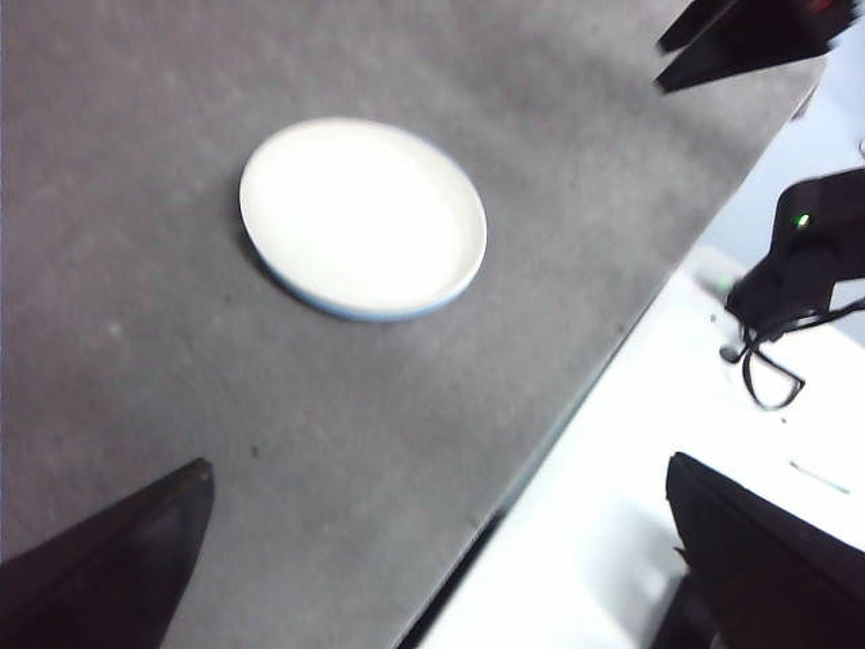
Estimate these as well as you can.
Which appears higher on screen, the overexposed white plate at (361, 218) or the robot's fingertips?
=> the overexposed white plate at (361, 218)
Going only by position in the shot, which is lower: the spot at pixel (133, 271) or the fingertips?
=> the fingertips
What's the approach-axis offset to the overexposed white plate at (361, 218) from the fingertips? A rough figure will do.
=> 42 centimetres
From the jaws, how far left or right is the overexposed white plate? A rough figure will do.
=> left: 7 centimetres
